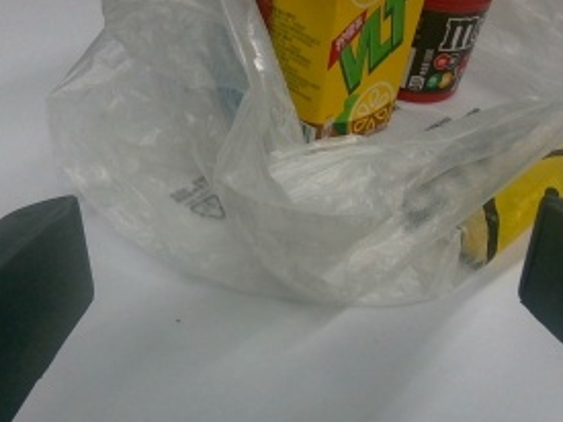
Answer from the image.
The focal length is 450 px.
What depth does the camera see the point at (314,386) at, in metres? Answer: ~0.15 m
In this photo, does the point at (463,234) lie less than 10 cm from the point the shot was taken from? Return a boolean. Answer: false
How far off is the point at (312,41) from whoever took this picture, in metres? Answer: ~0.20 m
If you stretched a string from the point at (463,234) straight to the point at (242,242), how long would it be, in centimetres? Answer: ~9 cm
